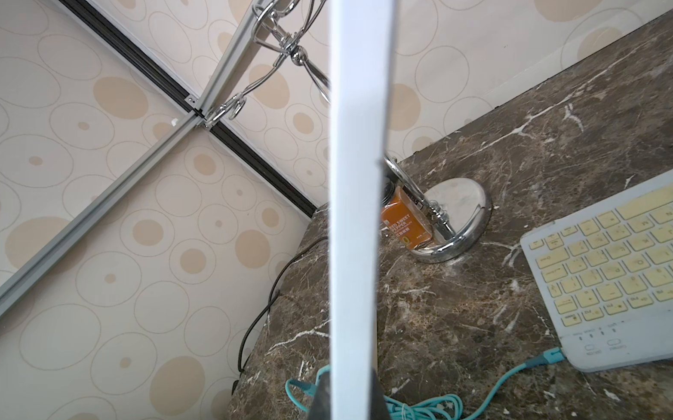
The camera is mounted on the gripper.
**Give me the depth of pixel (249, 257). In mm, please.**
about 808mm

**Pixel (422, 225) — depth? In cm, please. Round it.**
about 41cm

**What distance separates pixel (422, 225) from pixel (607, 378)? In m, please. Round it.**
about 0.24m

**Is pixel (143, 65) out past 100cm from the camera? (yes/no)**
no

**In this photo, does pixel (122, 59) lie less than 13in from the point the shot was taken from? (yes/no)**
no

